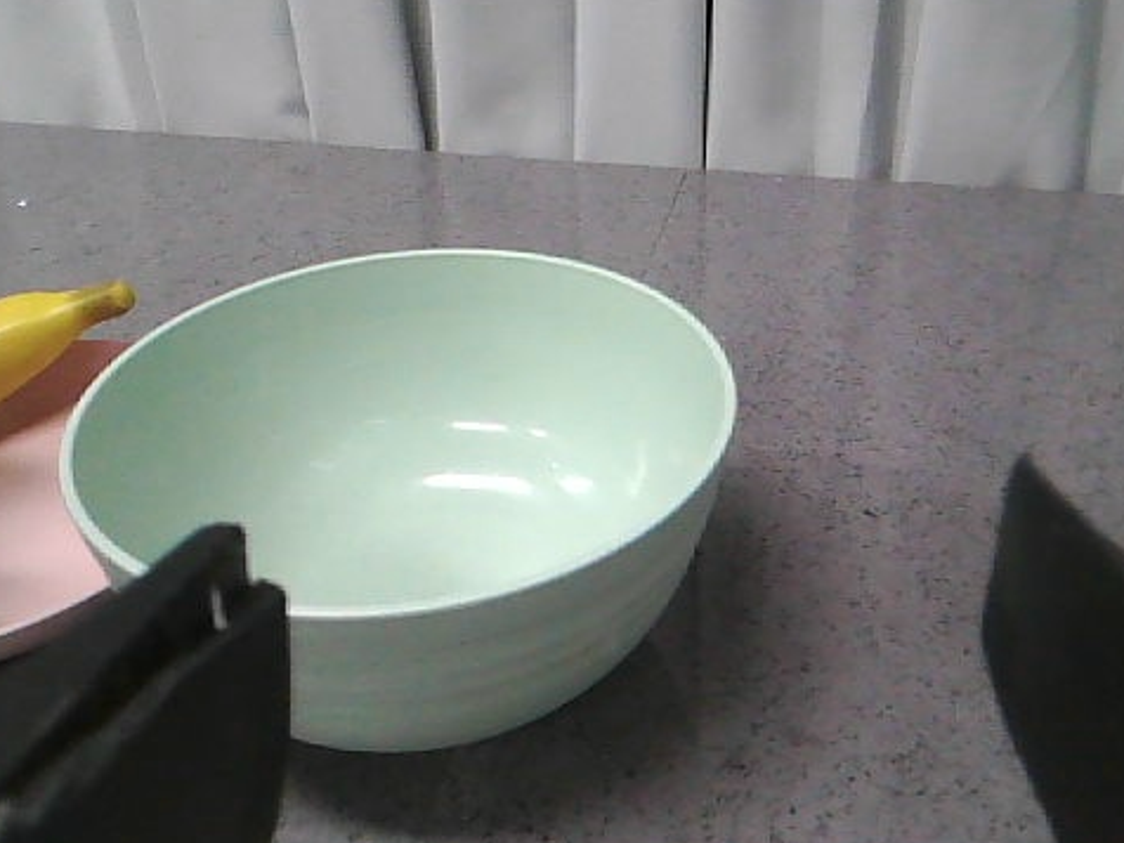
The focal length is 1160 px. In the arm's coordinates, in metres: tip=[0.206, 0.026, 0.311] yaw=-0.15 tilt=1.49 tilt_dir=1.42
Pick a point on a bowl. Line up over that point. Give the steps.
Bowl: at (414, 471)
Spot straight below the gripper: below the image
Error right in the image ~ -0.083 m
Error up in the image ~ 0.276 m
Image right, in the arm's axes = (cos(yaw), sin(yaw)) = (cos(-0.15), sin(-0.15)) = (0.989, -0.149)
Image up, in the arm's axes = (-sin(yaw), cos(yaw)) = (0.149, 0.989)
Move = error right * image right + error up * image up = -0.083 * (0.989, -0.149) + 0.276 * (0.149, 0.989) = (-0.041, 0.285) m
Target = tip + move = (0.206, 0.026) + (-0.041, 0.285) = (0.165, 0.311) m
Length of the move = sqrt((-0.041)**2 + 0.285**2) = 0.288 m
Lined up to begin with (within 0.02 m)? 0.288 >= 0.02, so no
